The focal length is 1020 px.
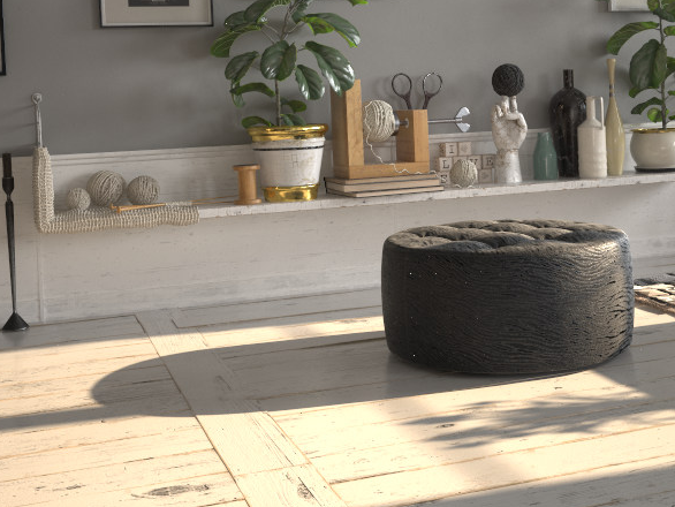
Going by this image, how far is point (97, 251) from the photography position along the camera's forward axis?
150 inches

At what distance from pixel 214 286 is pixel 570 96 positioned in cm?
163

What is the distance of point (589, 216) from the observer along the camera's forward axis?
4414mm

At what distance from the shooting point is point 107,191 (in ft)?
12.0

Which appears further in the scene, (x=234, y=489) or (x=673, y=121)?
(x=673, y=121)

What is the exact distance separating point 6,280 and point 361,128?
138cm

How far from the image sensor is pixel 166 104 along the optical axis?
382 centimetres

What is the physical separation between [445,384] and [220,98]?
1.66 m

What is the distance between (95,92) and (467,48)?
1504 mm

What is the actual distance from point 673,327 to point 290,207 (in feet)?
4.53

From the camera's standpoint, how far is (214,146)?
3.87 meters

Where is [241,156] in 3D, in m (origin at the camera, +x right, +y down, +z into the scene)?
(-0.37, -0.37, 3.93)

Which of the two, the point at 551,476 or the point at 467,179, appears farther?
the point at 467,179

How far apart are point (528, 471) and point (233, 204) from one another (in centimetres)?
191

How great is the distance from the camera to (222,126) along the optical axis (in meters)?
3.89

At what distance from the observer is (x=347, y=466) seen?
84.7 inches

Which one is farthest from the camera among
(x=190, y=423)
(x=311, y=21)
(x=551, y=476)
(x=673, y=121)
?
(x=673, y=121)

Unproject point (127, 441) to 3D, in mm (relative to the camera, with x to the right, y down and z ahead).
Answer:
(-470, 417, 2388)

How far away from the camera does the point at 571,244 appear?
107 inches

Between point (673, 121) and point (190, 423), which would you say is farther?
point (673, 121)

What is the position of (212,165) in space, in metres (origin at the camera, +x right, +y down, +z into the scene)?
(-0.48, -0.34, 3.90)

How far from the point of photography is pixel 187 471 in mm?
2177

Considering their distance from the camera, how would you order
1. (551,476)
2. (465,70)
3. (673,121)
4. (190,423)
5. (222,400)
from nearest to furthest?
(551,476) < (190,423) < (222,400) < (465,70) < (673,121)
